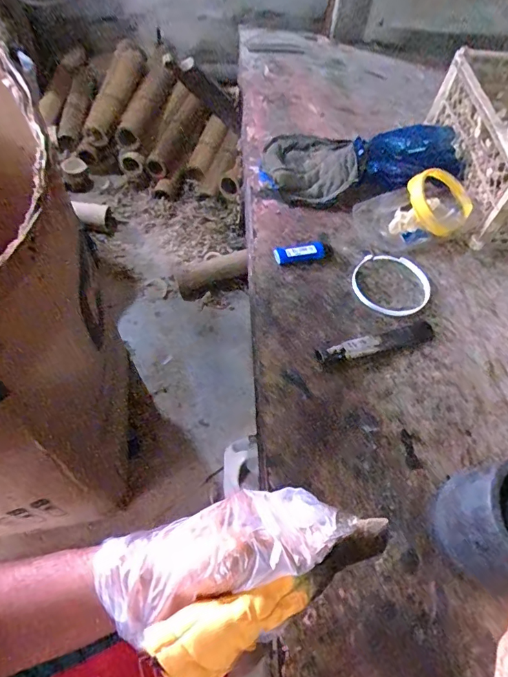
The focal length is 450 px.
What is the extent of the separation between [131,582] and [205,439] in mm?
756

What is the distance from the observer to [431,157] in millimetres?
695

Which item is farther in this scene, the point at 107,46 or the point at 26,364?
the point at 107,46

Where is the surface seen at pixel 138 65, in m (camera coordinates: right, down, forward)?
(-0.464, -1.097, 1.794)

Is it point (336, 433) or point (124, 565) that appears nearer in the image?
point (124, 565)

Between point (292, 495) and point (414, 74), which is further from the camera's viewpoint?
point (414, 74)

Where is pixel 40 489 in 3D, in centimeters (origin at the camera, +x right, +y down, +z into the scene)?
(-31.4, 22.2, 65.5)

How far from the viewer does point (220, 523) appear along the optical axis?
31.6 cm

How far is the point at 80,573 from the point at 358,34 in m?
1.073

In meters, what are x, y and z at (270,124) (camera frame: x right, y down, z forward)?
(0.028, -0.370, 0.771)

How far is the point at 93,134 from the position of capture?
1.262 meters

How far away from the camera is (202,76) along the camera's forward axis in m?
1.317

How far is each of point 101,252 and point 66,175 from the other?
12.81 inches

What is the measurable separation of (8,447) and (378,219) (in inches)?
22.34

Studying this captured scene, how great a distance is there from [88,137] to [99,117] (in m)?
0.232

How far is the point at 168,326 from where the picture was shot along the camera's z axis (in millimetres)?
1172

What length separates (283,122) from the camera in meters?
0.773

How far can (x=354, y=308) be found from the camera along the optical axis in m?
0.570

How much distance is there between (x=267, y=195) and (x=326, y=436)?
366 millimetres

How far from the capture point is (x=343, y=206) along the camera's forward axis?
656 millimetres

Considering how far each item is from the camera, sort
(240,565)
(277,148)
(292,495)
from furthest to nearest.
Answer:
(277,148)
(292,495)
(240,565)

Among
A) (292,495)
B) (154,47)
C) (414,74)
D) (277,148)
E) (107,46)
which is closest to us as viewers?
(292,495)

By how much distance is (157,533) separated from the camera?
0.322m
